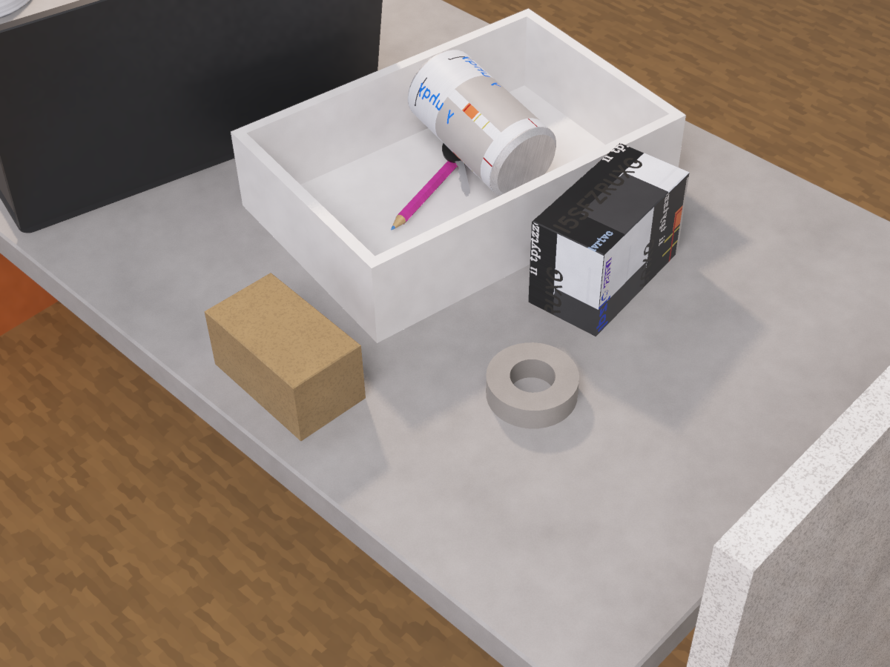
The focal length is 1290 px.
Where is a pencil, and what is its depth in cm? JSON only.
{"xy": [423, 194], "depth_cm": 106.1}
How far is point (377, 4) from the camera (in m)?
1.067
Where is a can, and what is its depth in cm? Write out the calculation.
Position in the image: (480, 121)
Endpoints: (452, 151), (509, 92)
Span in pixels = sqrt((509 - 452)^2 + (151 - 92)^2) = 82 px
Physical span: about 6.4 cm
Depth = focal length * physical span / span in pixels = 1290 * 6.4 / 82 = 100.7 cm
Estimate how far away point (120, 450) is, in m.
2.107
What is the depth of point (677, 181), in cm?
95.7
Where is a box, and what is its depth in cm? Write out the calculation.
Position in the image: (286, 355)
Endpoints: (225, 298), (348, 409)
Span in pixels = sqrt((348 - 225)^2 + (409 - 298)^2) = 166 px
Physical span: about 11.6 cm
Depth = focal length * physical span / span in pixels = 1290 * 11.6 / 166 = 90.1 cm
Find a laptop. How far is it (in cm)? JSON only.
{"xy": [157, 90], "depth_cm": 100.6}
